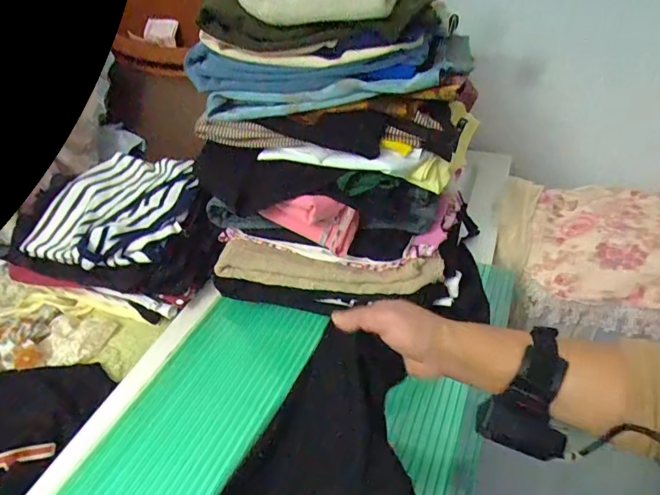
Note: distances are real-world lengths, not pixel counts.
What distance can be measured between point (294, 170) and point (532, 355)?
1.076 ft

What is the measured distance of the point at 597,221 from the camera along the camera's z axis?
755 mm

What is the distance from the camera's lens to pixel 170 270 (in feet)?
2.14

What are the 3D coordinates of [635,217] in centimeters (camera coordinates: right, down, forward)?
(51.1, -5.0, 74.0)

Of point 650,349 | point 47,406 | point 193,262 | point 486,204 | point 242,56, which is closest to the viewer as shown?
point 650,349

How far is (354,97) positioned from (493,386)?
1.069 feet

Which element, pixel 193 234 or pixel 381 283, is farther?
pixel 193 234

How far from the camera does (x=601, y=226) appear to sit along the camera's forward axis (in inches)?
29.17

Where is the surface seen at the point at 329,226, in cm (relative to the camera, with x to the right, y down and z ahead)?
(0.0, -2.7, 57.4)

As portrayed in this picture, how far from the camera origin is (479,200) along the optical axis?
1.08 metres

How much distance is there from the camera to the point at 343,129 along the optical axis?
0.51m

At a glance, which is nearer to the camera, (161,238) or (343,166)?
(343,166)

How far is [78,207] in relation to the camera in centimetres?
73.1

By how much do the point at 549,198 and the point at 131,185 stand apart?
2.376 ft

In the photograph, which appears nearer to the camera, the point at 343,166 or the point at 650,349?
the point at 650,349

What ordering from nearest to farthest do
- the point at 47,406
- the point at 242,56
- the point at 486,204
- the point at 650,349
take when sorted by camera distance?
the point at 650,349
the point at 242,56
the point at 47,406
the point at 486,204

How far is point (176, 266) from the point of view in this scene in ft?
2.17

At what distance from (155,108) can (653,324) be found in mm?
948

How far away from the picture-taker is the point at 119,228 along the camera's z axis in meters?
0.63

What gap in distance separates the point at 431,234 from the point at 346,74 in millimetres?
223

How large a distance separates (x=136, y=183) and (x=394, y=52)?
0.49 metres

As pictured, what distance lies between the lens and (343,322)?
16.55 inches

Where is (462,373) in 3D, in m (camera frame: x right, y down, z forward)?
(0.121, 0.115, 0.410)
